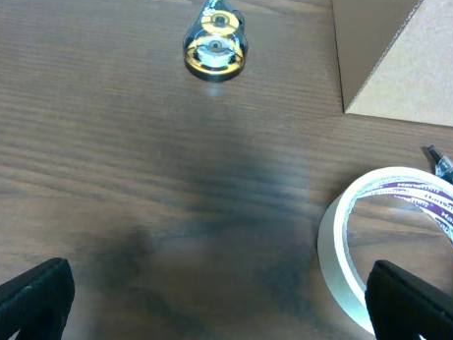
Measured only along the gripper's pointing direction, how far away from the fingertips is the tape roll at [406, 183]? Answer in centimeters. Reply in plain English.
In the pointing direction, the distance still to close between the jaws and the tape roll at [406, 183] is 8.8 centimeters.
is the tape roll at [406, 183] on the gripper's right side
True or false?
True.
